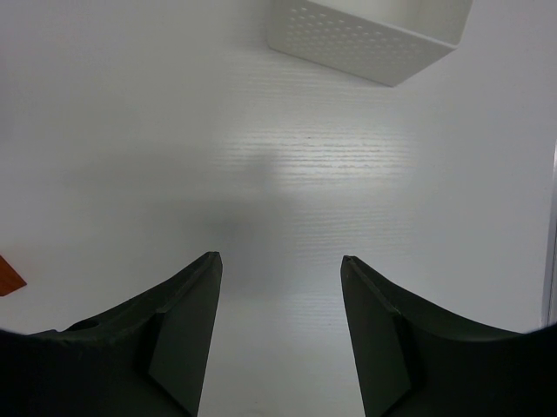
how far forward must the claw go to be level with the brown block
Measure in mm. Leave out the unit. Answer: 69
left/right distance from the fingertips to the white perforated tray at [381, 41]
Measure in mm. Answer: 66 to the right
How far is it, along the gripper's heading, from the fingertips to the white perforated tray? Measure in mm. Leave out the unit. Answer: 145
